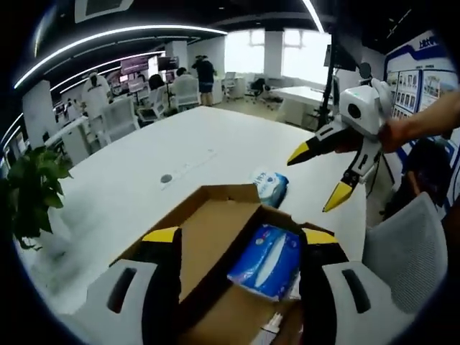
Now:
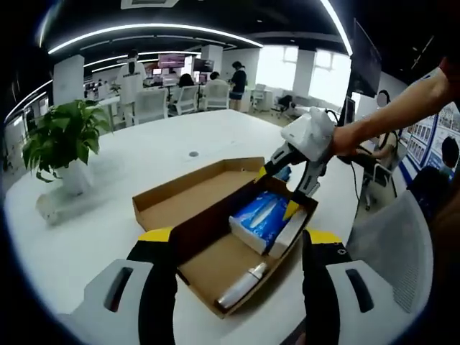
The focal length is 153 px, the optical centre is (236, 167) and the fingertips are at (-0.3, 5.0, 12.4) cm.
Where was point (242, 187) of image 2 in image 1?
[237, 236]
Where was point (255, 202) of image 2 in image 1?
[255, 247]
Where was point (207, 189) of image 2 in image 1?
[192, 231]
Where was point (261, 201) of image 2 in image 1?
[262, 246]
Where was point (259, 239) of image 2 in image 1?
[270, 297]
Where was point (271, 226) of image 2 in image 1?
[281, 278]
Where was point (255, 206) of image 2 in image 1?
[257, 255]
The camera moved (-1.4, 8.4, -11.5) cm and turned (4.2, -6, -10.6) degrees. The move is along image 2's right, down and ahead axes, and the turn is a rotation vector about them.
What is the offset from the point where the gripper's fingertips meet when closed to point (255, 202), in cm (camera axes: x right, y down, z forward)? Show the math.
Same point in image 1: (255, 247)
Lens distortion: too large to triangulate
Depth by eye ≈ 33.6 cm
Right of the camera ≈ 4.2 cm
Down from the camera ≈ 7.9 cm
Offset = (right, down, depth) − fingertips = (4.2, 7.9, 33.6) − (-0.3, 5.0, 12.4) = (4.5, 2.9, 21.2) cm
Would the fingertips close on that exact spot? no
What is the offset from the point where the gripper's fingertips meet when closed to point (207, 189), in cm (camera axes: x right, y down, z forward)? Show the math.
Same point in image 1: (192, 231)
Lens distortion: too large to triangulate
Depth by eye ≈ 37.4 cm
Right of the camera ≈ -7.3 cm
Down from the camera ≈ 5.5 cm
Offset = (right, down, depth) − fingertips = (-7.3, 5.5, 37.4) − (-0.3, 5.0, 12.4) = (-7.0, 0.5, 25.0) cm
Would the fingertips close on that exact spot? no
